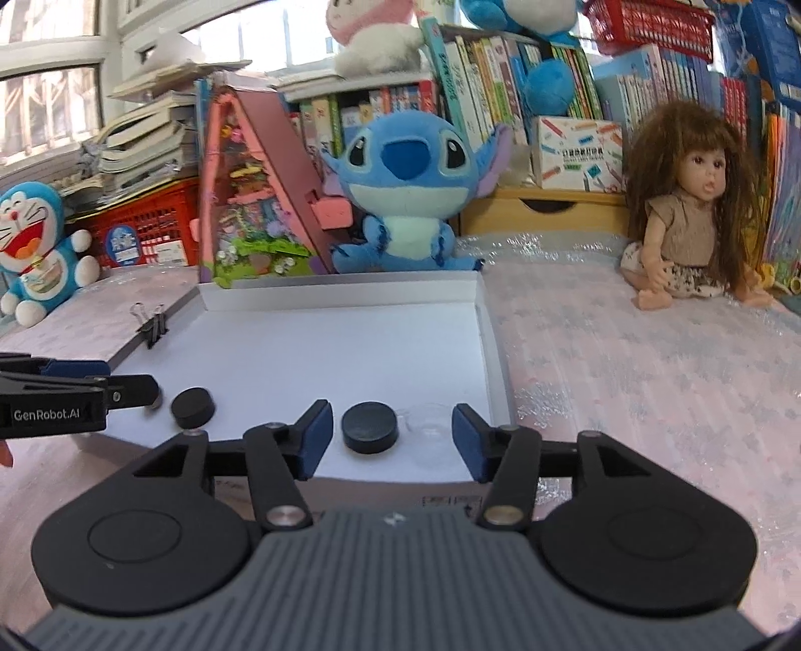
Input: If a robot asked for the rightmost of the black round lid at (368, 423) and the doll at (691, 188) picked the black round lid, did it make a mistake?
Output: yes
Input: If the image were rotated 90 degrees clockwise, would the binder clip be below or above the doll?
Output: above
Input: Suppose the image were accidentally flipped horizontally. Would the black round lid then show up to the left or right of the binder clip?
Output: left
